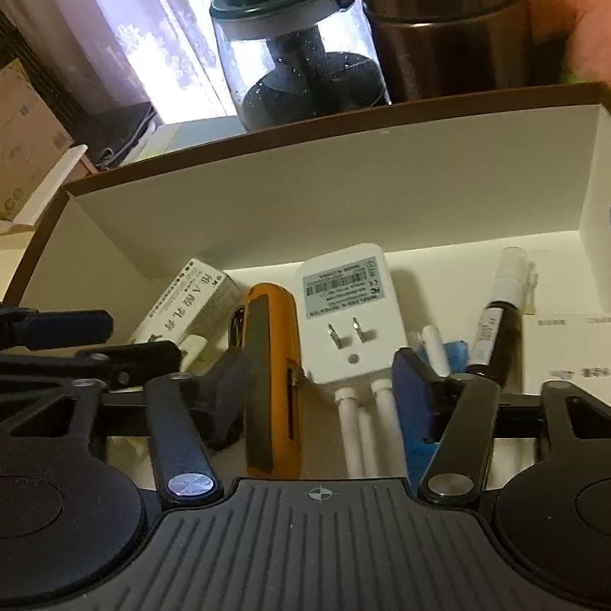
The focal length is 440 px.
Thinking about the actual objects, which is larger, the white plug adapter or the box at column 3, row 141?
box

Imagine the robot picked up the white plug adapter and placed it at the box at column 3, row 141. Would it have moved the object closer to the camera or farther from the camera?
farther

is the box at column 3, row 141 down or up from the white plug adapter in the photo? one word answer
up

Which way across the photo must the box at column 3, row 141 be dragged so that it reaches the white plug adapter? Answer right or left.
right

